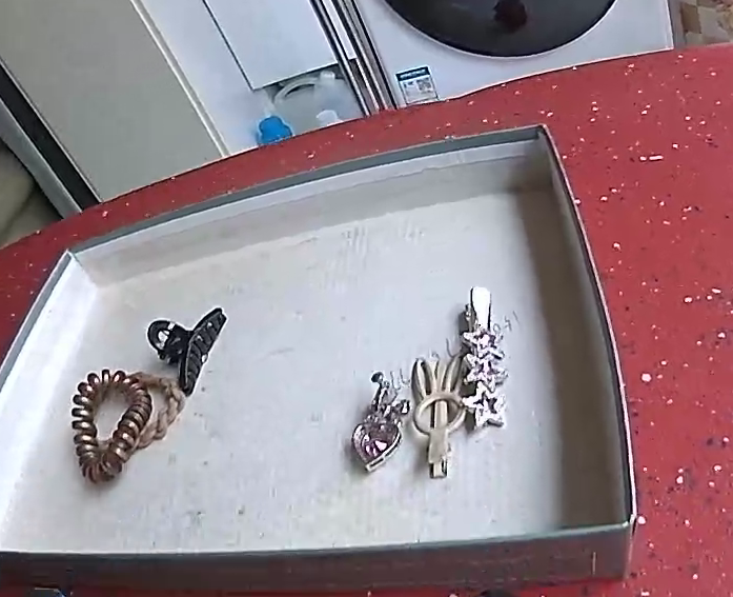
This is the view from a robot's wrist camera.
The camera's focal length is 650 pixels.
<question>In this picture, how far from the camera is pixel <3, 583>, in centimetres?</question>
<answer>23.9 cm</answer>
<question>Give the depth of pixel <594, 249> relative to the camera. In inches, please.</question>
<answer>11.1 in</answer>
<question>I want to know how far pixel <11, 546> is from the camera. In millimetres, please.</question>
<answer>255 mm</answer>
